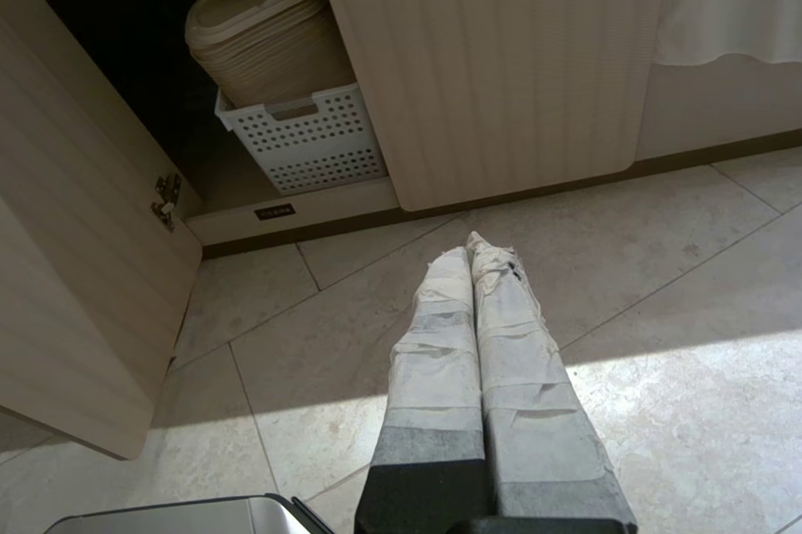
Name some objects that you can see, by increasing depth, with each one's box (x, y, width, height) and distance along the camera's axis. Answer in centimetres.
- beige plastic container: [185, 0, 170, 107]; 76.3 cm
- white perforated plastic basket: [215, 84, 171, 111]; 87.6 cm

